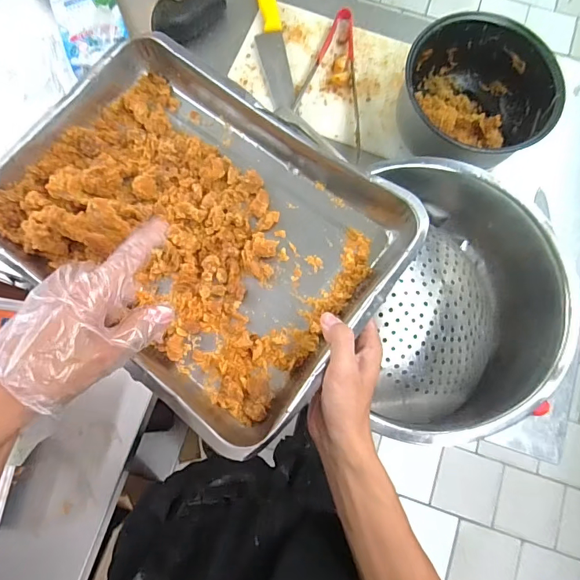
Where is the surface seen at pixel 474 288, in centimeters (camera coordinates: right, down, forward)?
(24.1, -0.3, 56.9)

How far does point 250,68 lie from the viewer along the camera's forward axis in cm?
78.7

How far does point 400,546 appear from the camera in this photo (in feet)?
1.211

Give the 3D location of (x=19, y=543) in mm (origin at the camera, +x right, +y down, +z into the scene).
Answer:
(-381, 357, 606)

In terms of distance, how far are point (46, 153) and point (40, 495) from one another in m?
0.479

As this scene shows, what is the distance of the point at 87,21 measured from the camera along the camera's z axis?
2.556ft

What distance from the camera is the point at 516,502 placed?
4.579 ft

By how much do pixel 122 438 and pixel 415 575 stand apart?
0.444 m

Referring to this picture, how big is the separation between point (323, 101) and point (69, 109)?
461 millimetres

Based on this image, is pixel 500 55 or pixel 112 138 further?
pixel 500 55

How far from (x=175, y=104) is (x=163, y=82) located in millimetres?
30

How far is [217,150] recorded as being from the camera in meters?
0.469

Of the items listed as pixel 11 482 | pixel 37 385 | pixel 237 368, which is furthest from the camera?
pixel 11 482

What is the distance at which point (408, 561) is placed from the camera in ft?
1.207

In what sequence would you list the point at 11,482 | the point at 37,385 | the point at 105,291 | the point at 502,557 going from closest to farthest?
the point at 37,385, the point at 105,291, the point at 11,482, the point at 502,557

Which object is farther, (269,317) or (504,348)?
(504,348)

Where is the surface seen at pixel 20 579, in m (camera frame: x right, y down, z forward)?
(-0.375, 0.402, 0.598)

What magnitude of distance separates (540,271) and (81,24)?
0.873m

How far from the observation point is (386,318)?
1.656 ft

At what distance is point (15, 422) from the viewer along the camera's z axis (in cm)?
26.5

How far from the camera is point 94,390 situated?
0.633 metres

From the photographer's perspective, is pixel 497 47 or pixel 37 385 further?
pixel 497 47

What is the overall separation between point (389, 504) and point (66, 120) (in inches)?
19.40
